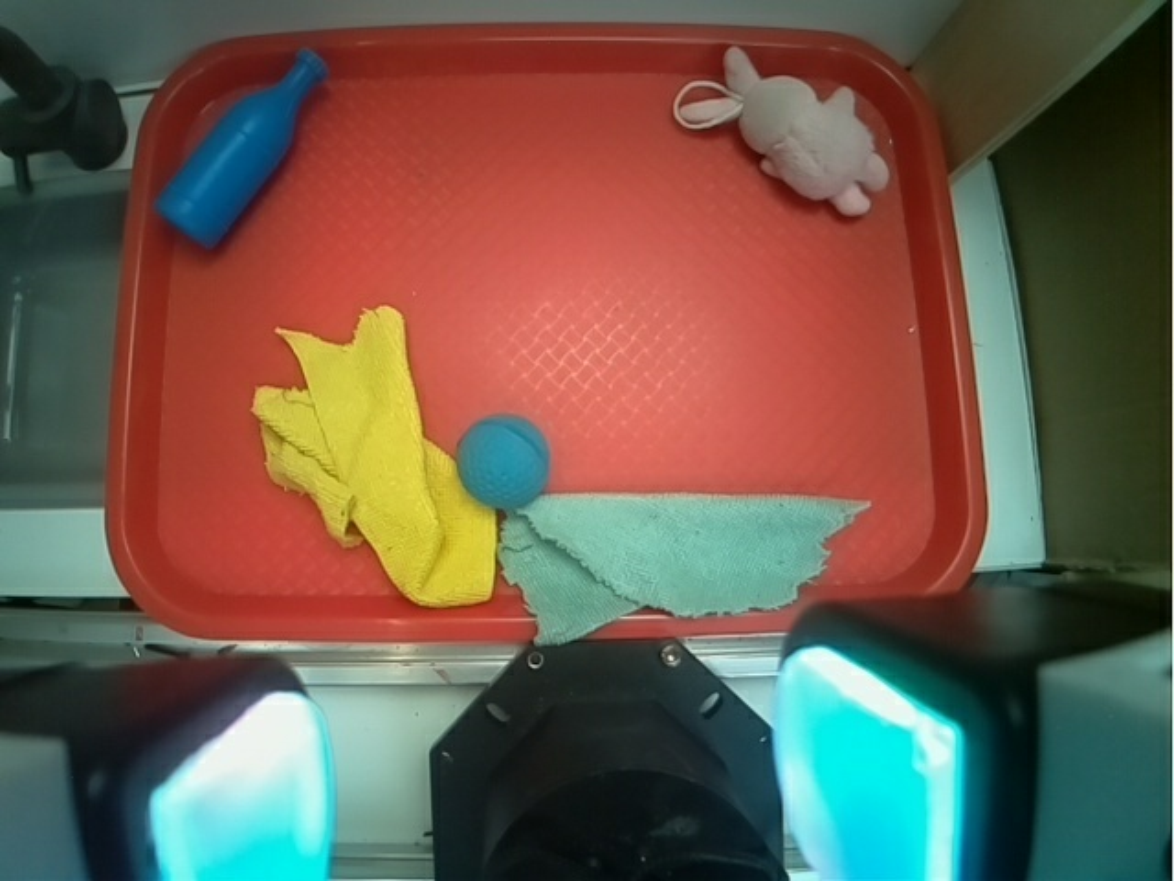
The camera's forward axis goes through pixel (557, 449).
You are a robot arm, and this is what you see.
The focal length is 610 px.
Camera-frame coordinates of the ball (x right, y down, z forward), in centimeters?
(-2.3, 0.4, 25.8)
